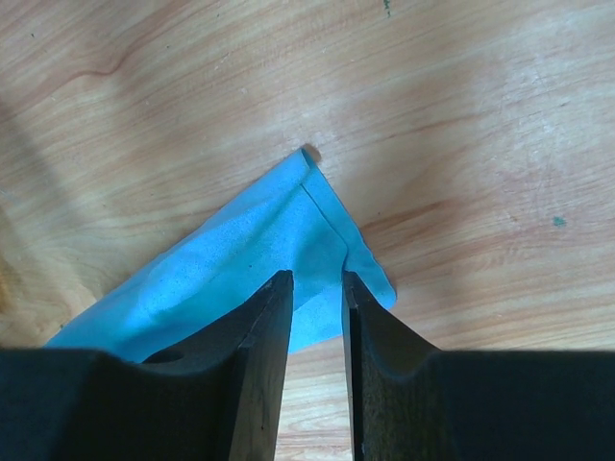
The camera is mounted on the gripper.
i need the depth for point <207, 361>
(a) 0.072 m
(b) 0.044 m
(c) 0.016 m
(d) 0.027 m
a
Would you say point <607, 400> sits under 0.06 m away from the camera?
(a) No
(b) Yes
b
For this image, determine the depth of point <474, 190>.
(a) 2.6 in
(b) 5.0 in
b
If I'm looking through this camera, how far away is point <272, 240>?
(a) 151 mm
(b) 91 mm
a
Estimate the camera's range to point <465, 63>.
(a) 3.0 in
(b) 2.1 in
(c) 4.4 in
c
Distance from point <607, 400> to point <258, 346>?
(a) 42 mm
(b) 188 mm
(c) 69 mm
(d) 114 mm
c
